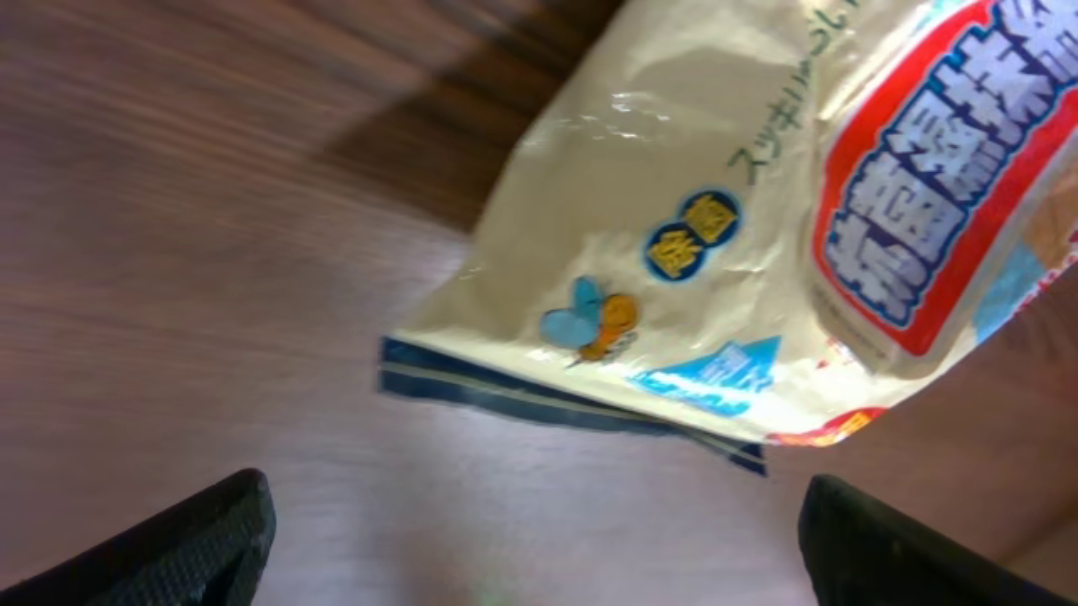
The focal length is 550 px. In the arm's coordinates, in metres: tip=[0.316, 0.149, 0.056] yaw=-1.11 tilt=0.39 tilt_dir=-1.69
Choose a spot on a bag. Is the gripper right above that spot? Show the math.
Bag: pixel (780, 217)
Spot straight below the gripper: (455, 294)
Error right in the image ≈ 0.057 m
Error up in the image ≈ 0.034 m
Image right, in the arm's axes = (cos(yaw), sin(yaw)) = (cos(-1.11), sin(-1.11)) = (0.445, -0.896)
Image up, in the arm's axes = (-sin(yaw), cos(yaw)) = (0.896, 0.445)
Move = error right × image right + error up × image up = 0.057 × (0.445, -0.896) + 0.034 × (0.896, 0.445) = (0.056, -0.036) m
Target = tip + move = (0.316, 0.149) + (0.056, -0.036) = (0.372, 0.113) m
Length of the move = √(0.056² + (-0.036)²) = 0.067 m
Lined up (within 0.02 m)? 0.067 ≥ 0.02, so no
